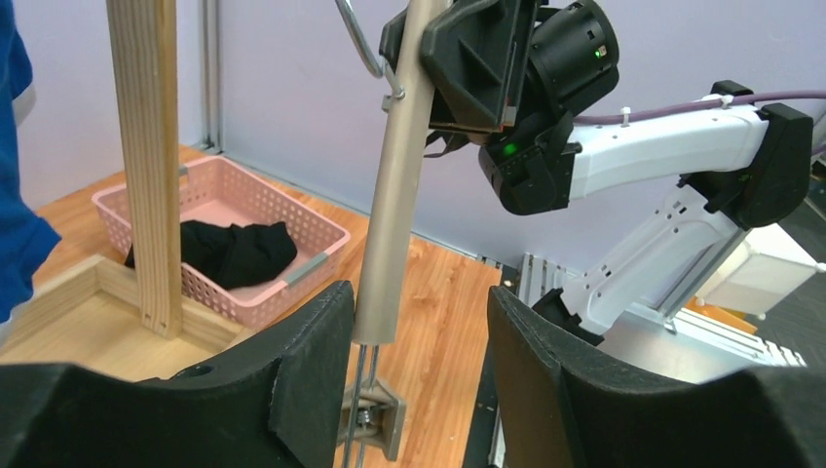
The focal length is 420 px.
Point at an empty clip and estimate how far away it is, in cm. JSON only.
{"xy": [375, 419], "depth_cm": 15.4}
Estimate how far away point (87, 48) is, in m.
0.604
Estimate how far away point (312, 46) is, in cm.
77.7
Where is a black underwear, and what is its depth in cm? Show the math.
Position in the image: (234, 252)
Endpoints: (237, 288), (238, 225)
Size in the image = sqrt((238 - 237)^2 + (288 - 225)^2) = 63 px
Physical size: about 9.0 cm
Distance from the camera = focal length * physical size / size in the image = 420 * 9.0 / 63 = 60.0 cm
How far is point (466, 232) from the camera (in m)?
0.892
